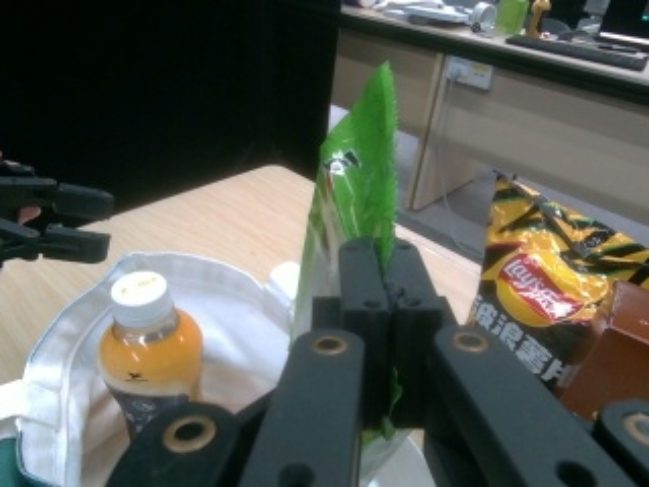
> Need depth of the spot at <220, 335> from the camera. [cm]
32.6cm
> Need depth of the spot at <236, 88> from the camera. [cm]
150.9cm
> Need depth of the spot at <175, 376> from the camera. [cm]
25.2cm
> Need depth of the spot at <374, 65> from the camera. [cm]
179.3cm
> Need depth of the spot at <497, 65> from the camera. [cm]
101.2cm
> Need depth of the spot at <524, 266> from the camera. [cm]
30.8cm
